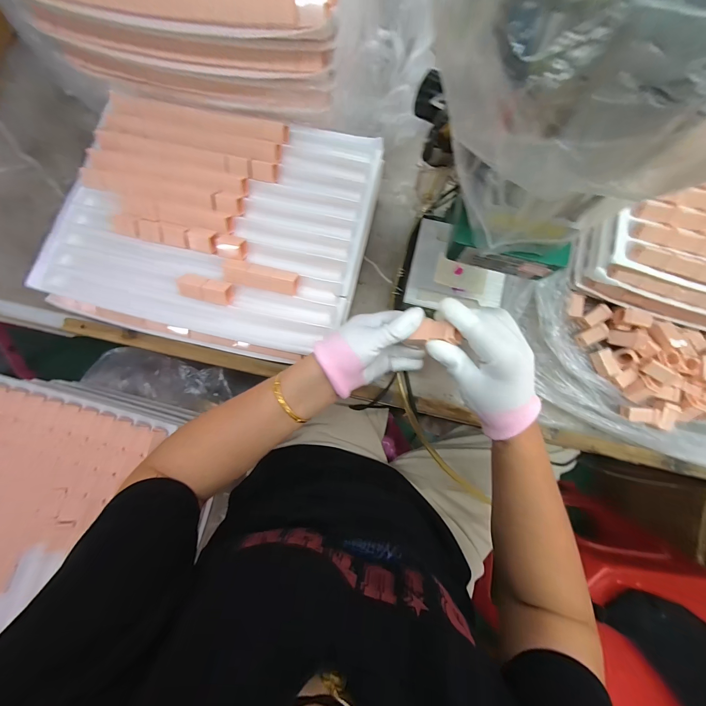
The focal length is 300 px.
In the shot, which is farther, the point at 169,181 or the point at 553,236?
the point at 169,181

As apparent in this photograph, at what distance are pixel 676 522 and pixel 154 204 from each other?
49.66 inches

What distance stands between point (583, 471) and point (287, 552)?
3.350 feet

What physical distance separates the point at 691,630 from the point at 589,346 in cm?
50.3

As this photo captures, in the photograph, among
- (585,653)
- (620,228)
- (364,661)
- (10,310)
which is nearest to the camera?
(364,661)

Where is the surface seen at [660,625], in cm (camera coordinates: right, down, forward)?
(51.2, 45.2, 49.8)

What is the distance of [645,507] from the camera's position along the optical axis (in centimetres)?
79.5

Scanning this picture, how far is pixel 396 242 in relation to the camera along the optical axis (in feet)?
1.44

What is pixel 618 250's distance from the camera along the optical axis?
35.2cm

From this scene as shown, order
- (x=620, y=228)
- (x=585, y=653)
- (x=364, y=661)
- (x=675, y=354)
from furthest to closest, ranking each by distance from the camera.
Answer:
1. (x=675, y=354)
2. (x=620, y=228)
3. (x=585, y=653)
4. (x=364, y=661)

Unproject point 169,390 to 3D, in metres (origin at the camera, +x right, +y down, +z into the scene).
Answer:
(-0.376, 0.078, 0.615)

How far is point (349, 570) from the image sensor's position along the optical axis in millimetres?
257

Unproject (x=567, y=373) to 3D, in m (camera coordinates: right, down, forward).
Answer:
(0.294, 0.029, 0.410)

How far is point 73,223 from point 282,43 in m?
0.34

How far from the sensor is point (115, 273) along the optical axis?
39.9 cm

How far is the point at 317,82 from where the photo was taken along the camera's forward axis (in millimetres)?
371

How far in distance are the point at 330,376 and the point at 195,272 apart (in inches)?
9.21

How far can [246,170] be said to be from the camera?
0.40m

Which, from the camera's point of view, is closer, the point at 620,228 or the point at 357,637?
the point at 357,637

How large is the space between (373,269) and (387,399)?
0.20m

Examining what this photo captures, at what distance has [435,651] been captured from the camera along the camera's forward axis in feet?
0.70

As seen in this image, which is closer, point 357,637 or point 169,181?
point 357,637

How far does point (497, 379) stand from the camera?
261mm
